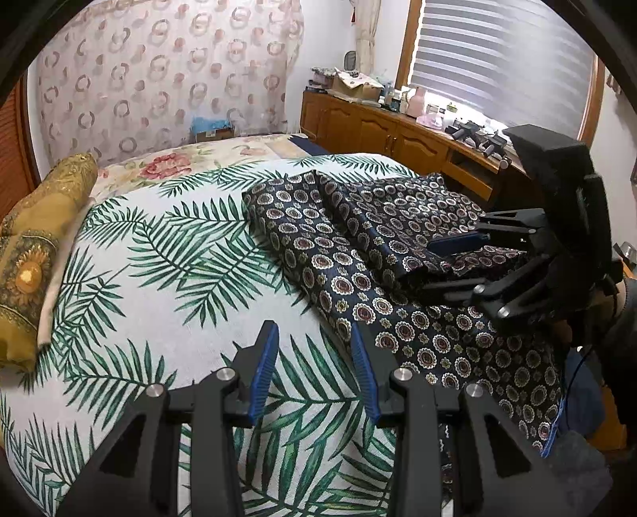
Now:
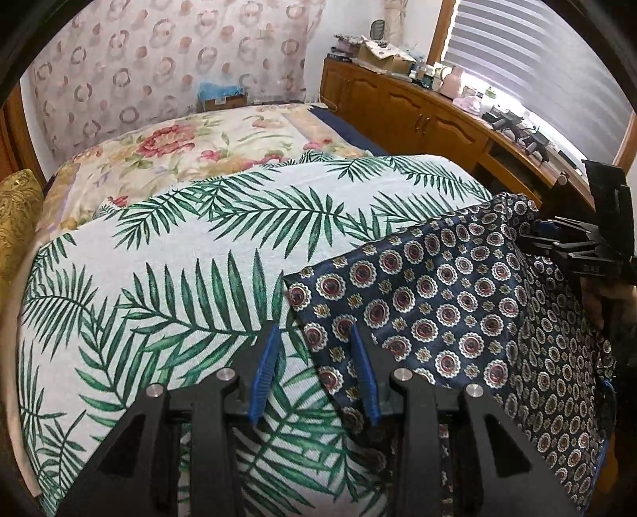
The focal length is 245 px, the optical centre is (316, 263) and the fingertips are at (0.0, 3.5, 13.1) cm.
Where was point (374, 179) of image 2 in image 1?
[317, 165]
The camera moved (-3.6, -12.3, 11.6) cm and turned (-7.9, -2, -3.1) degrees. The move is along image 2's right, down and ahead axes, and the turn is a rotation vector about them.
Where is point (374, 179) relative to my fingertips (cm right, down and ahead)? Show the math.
In image 1: (317, 165)
Lens distortion: too large to triangulate
Depth by eye ≈ 24.0 cm
Right of the camera ≈ 6.0 cm
Down from the camera ≈ -8.8 cm
Offset = (right, down, depth) - fingertips = (6.0, -8.8, 24.0) - (0.0, 3.5, 13.1) = (6.0, -12.3, 10.9) cm
Between the fingers? no
